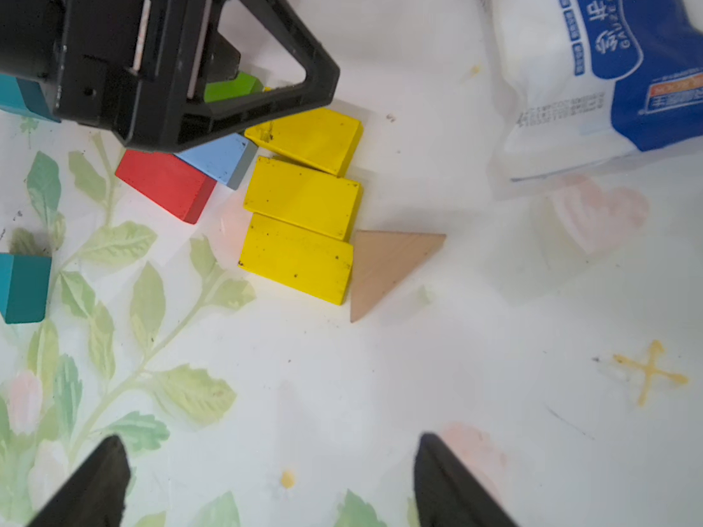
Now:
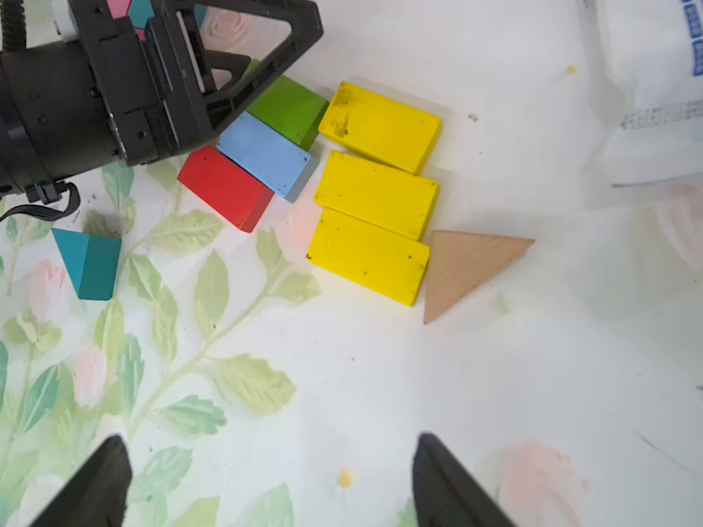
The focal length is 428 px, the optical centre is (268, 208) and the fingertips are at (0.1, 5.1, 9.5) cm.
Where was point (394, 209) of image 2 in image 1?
[320, 211]
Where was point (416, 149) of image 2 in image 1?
[339, 151]
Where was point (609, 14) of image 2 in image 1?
[503, 19]
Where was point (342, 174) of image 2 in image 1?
[270, 179]
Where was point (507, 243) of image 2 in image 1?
[422, 239]
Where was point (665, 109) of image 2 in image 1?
[553, 107]
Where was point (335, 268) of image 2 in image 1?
[267, 273]
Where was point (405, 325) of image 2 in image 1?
[337, 324]
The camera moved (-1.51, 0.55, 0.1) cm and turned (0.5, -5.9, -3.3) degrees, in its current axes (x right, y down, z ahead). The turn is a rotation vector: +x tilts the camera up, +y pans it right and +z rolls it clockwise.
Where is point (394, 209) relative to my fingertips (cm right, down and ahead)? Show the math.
In image 1: (320, 211)
Lens distortion: small
Without the rotation = (320, 211) rotated by (-0.5, 5.9, 3.3) degrees = (365, 219)
Shift in x = 365 − 394 = -29 px
Pixels from centre = 365 − 268 = 97 px
Depth = (focal length × move right − pixels from centre × move ahead) / shift = (428 × (-1.51) − 97 × 0.1) / (-29) = (-646.28 − 9.7) / (-29) = -655.98 / (-29) = 22.6 cm
Right of the camera = (x − centre x) × depth / focal length = (394 − 268) × 22.6 / 428 = 6.7 cm
Down from the camera = (y − centre y) × depth / focal length = (209 − 208) × 22.6 / 428 = 0.1 cm
From the fingertips = (right, down, depth) − fingertips = (6.7, 0.1, 22.6) − (0.1, 5.1, 9.5) = (6.6, -5.0, 13.1) cm
Between the fingers? no
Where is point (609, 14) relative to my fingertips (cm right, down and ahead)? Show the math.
In image 1: (503, 19)
Lens distortion: small
Without the rotation = (503, 19) rotated by (-0.5, 5.9, 3.3) degrees = (574, 27)
Shift in x = 574 − 609 = -35 px
Pixels from centre = 574 − 268 = 306 px
Depth = (focal length × move right − pixels from centre × move ahead) / shift = (428 × (-1.51) − 306 × 0.1) / (-35) = (-646.28 − 30.6) / (-35) = -676.88 / (-35) = 19.3 cm
Right of the camera ≈ 15.4 cm
Down from the camera ≈ -8.2 cm
From the fingertips = (right, down, depth) − fingertips = (15.4, -8.2, 19.3) − (0.1, 5.1, 9.5) = (15.3, -13.3, 9.8) cm
Between the fingers? no
